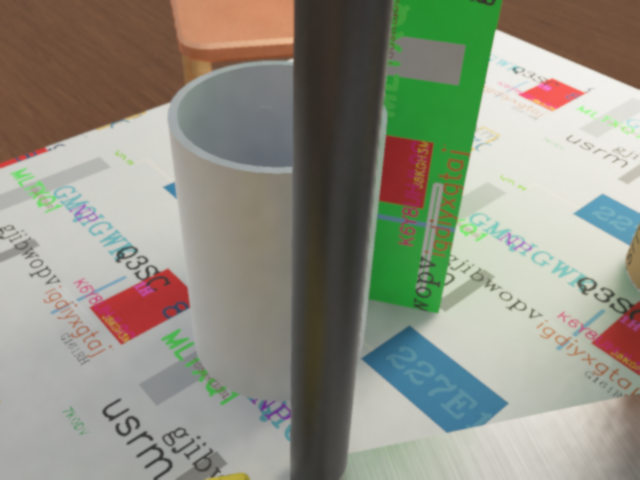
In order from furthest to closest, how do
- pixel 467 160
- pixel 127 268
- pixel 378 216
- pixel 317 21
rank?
1. pixel 127 268
2. pixel 378 216
3. pixel 467 160
4. pixel 317 21

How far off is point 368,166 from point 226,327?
0.387ft

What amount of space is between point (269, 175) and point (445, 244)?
107 mm

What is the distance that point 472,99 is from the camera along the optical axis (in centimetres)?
24.5

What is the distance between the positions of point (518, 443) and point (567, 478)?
0.064ft

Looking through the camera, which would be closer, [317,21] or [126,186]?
[317,21]

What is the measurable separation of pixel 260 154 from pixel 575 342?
0.512ft

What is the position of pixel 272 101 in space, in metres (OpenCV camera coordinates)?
(-0.018, -0.052, 0.267)

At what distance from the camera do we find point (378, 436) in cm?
26.5

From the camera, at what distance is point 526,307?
31.9cm

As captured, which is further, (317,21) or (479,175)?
(479,175)

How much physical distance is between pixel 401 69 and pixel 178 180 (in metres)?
0.085

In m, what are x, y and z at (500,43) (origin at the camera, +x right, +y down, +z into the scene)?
(0.135, -0.147, 0.530)

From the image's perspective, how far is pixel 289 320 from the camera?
246 millimetres

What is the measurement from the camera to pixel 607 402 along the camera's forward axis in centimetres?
26.6

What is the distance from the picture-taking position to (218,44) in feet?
3.439

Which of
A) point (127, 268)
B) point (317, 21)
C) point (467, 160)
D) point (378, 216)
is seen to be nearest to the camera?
point (317, 21)

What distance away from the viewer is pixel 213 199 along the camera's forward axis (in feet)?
0.716

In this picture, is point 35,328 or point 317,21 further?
point 35,328

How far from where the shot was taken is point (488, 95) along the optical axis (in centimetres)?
46.8

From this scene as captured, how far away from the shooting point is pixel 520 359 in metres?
0.295

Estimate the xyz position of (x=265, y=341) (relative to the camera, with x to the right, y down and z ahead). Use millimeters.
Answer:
(-20, 36, 253)

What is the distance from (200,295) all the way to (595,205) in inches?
9.08
